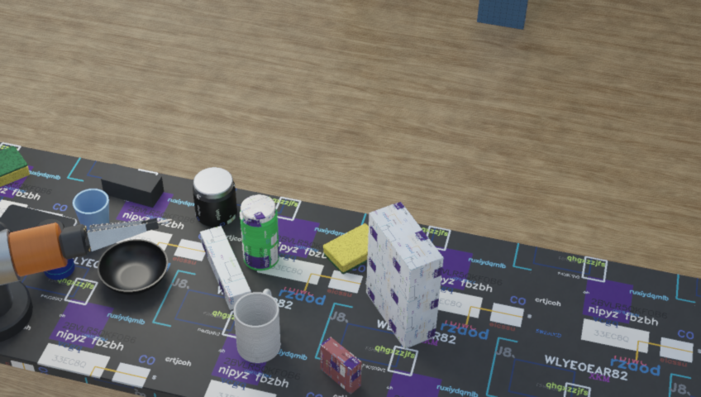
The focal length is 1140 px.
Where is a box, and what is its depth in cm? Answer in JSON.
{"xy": [224, 265], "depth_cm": 219.4}
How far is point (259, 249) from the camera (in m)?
2.184
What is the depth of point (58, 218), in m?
2.317
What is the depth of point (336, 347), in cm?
201.5
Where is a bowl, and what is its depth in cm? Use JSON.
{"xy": [132, 266], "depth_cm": 223.4}
